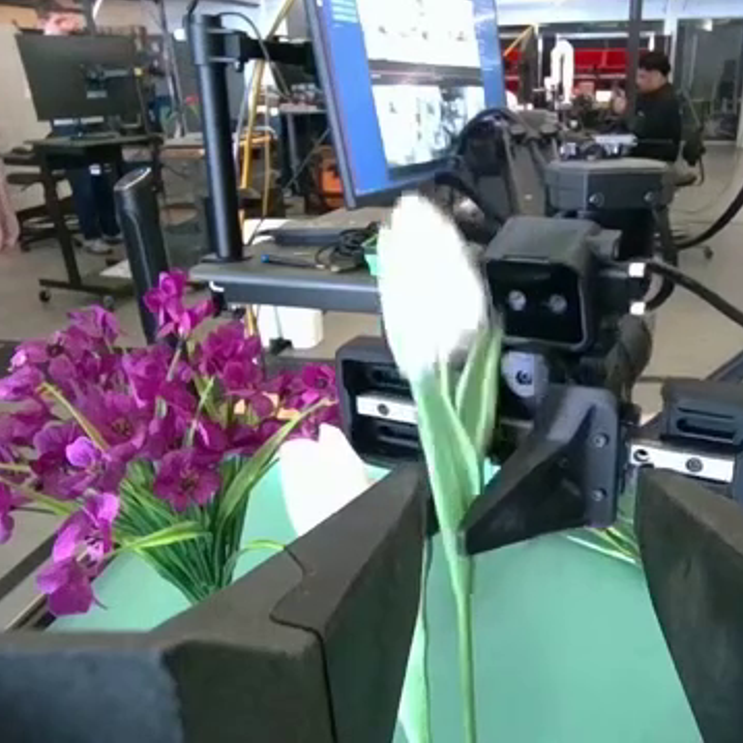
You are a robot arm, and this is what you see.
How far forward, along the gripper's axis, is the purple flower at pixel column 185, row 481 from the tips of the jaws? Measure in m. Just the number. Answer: 0.195
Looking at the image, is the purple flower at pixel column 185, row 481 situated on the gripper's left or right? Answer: left
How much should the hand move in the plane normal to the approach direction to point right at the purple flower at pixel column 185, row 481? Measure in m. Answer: 0.153 to the left; 0.105 down
